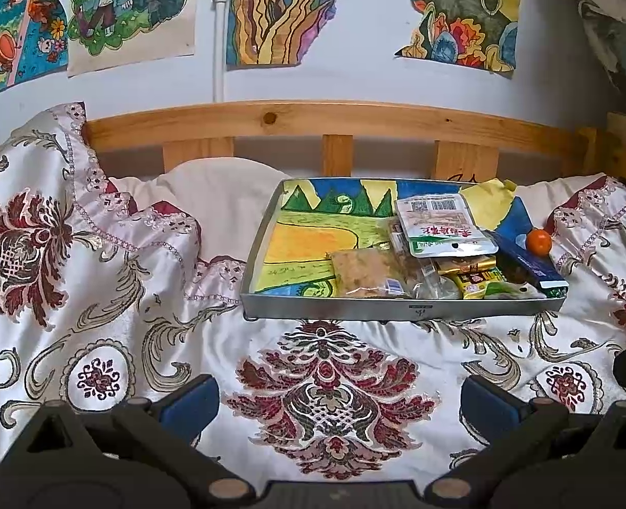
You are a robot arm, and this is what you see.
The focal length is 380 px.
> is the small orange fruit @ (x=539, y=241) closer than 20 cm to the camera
no
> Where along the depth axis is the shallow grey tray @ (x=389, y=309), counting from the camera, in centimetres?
36.9 cm
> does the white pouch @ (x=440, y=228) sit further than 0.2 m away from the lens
yes
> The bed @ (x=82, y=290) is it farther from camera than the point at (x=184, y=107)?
no
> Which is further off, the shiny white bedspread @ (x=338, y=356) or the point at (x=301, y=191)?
the point at (x=301, y=191)
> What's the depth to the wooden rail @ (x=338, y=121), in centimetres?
56.3 cm
